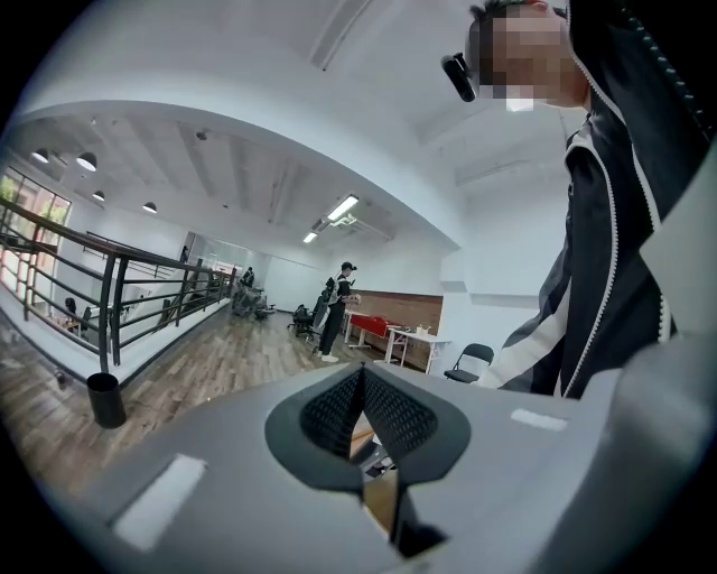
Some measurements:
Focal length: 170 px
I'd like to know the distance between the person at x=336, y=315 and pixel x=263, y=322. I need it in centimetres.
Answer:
~251.3 cm.
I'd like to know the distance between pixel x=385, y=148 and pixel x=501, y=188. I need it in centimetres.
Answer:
~197.5 cm.
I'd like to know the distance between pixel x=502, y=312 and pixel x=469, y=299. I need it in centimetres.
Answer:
~50.1 cm.
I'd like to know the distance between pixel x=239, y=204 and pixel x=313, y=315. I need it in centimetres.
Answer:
~439.6 cm.
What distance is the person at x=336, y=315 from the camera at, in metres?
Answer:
~2.710 m.
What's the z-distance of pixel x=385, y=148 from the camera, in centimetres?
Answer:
~154.9 cm.
